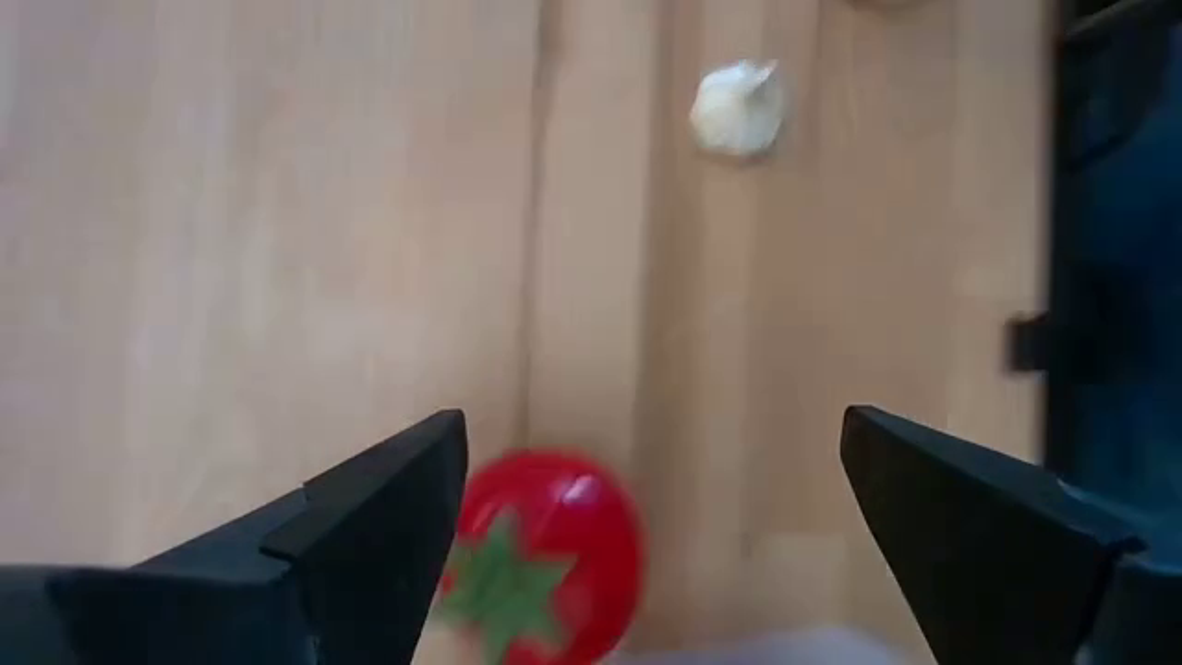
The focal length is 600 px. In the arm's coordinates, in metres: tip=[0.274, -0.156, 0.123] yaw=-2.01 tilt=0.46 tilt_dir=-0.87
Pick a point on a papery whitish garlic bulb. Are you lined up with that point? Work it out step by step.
Papery whitish garlic bulb: pixel (741, 104)
Spot straight below the gripper: (558, 407)
Offset right in the image ≈ 0.066 m
Offset up in the image ≈ 0.115 m
Image right, in the arm's axes = (cos(yaw), sin(yaw)) = (cos(-2.01), sin(-2.01)) = (-0.425, -0.905)
Image up, in the arm's axes = (-sin(yaw), cos(yaw)) = (0.905, -0.425)
Move = offset right · image right + offset up · image up = 0.066 · (-0.425, -0.905) + 0.115 · (0.905, -0.425) = (0.076, -0.109) m
New position = tip + move = (0.274, -0.156) + (0.076, -0.109) = (0.350, -0.265) m
Length of the move = √(0.076² + (-0.109)²) = 0.133 m
Lined up (within 0.02 m)? 0.133 ≥ 0.02, so no
